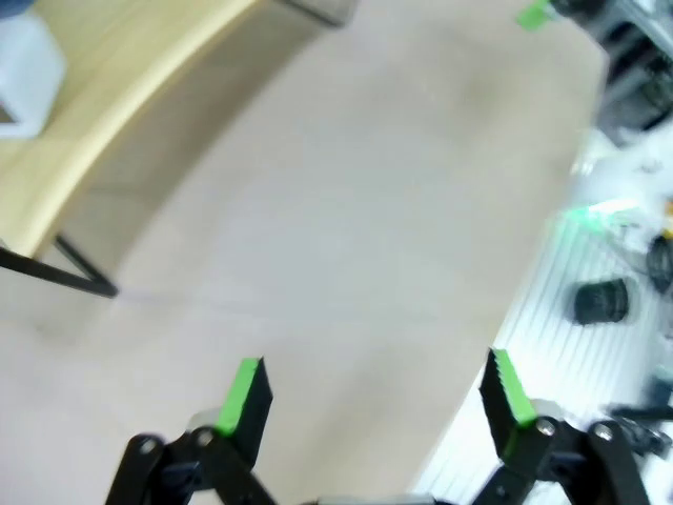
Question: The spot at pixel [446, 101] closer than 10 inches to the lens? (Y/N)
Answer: N

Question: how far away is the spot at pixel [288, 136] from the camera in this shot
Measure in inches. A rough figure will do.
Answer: Approx. 15 inches

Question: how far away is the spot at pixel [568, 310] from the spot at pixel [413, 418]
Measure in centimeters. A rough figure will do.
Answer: Approx. 39 centimeters

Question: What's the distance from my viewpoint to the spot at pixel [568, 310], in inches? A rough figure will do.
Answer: Approx. 23 inches

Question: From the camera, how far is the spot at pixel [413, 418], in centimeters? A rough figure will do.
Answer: Approx. 36 centimeters

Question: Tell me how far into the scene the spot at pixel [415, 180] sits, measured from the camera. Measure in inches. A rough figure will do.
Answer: Approx. 16 inches

